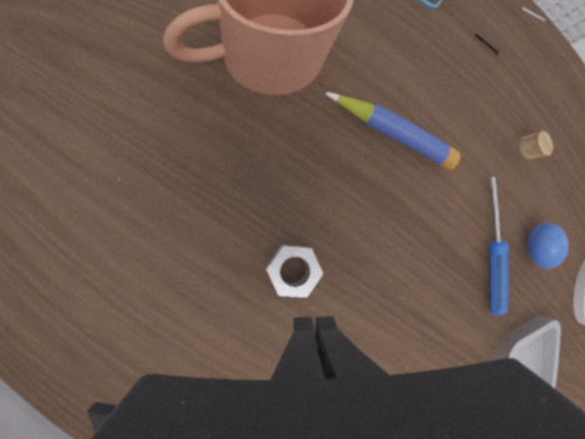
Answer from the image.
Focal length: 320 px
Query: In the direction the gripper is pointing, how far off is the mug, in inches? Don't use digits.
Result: Three inches
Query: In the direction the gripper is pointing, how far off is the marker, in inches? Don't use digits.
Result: Three inches
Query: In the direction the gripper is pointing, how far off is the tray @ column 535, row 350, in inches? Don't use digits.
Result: Four inches
